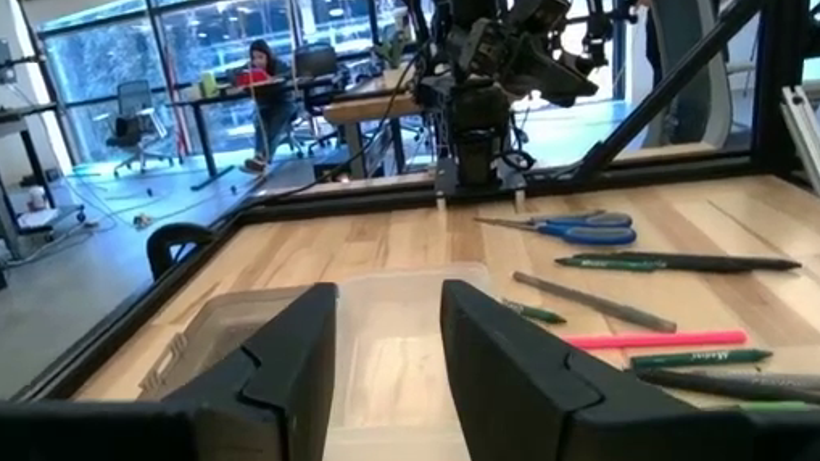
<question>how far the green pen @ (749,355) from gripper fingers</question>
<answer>roughly 36.6 centimetres</answer>
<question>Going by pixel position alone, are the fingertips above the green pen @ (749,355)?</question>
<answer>yes</answer>
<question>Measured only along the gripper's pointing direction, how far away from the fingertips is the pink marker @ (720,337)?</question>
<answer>roughly 22.7 centimetres</answer>
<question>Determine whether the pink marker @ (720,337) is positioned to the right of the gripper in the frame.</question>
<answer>yes</answer>
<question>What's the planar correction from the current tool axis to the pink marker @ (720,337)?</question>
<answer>right by 26.3 centimetres; down by 15.5 centimetres</answer>
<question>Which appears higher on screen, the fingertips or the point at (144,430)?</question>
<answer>the fingertips</answer>
